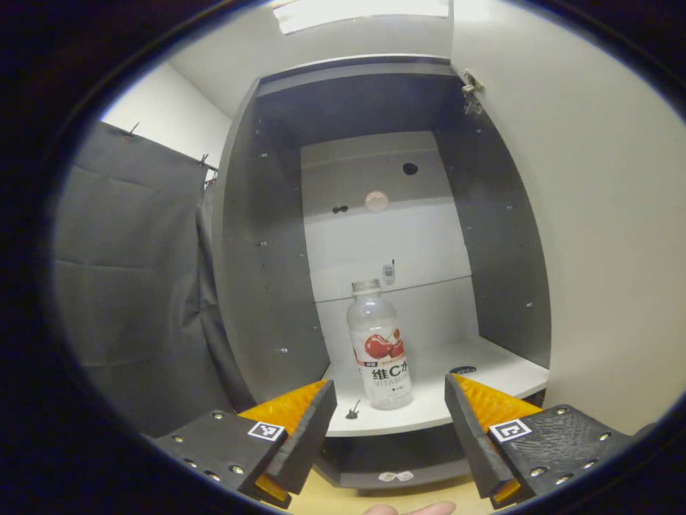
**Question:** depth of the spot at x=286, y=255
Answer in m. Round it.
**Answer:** 0.39 metres

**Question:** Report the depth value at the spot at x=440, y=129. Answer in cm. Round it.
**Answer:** 45 centimetres

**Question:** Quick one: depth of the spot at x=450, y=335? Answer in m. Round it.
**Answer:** 0.45 metres

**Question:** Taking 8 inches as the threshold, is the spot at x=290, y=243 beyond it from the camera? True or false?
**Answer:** True

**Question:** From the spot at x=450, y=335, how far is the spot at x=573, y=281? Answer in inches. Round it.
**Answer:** 14 inches

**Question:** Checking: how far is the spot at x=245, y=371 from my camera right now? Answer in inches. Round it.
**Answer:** 8 inches

